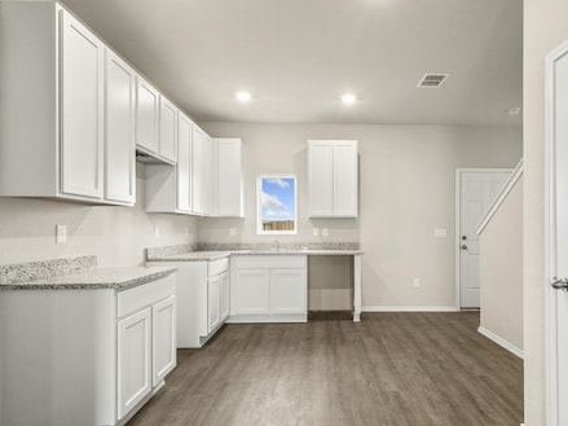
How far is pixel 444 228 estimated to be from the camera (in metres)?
5.38

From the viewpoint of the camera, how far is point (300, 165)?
18.3ft

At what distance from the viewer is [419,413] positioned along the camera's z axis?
7.67 ft

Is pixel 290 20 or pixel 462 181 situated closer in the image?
pixel 290 20

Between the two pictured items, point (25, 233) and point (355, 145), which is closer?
point (25, 233)

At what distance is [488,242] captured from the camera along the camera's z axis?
3966mm

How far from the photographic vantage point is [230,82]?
4.12m

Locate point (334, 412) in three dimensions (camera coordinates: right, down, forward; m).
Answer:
(0.34, 1.33, 2.43)

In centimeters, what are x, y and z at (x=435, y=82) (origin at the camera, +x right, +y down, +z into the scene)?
(164, -141, 385)

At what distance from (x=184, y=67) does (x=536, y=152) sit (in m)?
3.21

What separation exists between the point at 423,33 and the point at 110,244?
3.11 m

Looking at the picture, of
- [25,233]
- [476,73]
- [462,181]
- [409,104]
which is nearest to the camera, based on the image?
[25,233]

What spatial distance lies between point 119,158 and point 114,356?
1.33 meters

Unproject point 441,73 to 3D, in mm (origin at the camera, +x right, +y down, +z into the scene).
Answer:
(1608, -1417, 3621)

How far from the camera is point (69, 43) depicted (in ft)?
7.52

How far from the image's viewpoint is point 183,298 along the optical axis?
3.98 meters

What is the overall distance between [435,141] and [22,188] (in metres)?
5.01

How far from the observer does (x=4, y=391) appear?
224 centimetres

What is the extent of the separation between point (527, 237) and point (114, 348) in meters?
2.49

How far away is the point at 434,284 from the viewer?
210 inches

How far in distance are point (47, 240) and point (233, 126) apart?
138 inches

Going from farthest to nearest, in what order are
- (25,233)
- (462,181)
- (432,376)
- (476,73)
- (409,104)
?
(462,181) → (409,104) → (476,73) → (432,376) → (25,233)
